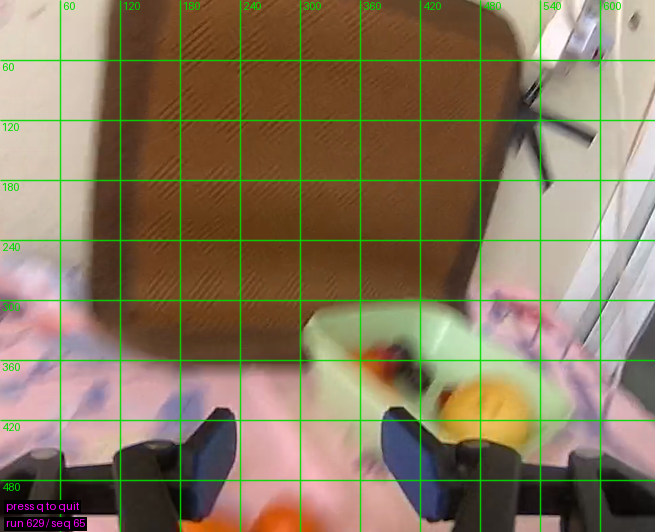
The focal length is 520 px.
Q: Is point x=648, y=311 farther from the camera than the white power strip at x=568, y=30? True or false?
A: True
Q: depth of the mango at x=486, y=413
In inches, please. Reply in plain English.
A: The camera is 12.7 inches from the mango at x=486, y=413.
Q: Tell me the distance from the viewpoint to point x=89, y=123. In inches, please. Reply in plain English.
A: Somewhere near 13.8 inches.
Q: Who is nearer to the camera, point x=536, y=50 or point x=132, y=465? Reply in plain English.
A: It's point x=132, y=465.
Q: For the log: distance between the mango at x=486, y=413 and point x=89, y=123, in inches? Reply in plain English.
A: I'd say 13.9 inches.
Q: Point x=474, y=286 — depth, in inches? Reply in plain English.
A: Roughly 23.3 inches.
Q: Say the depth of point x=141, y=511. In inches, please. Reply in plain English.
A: Looks like 2.8 inches.
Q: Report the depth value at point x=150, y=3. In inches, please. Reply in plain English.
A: Somewhere near 12.4 inches.
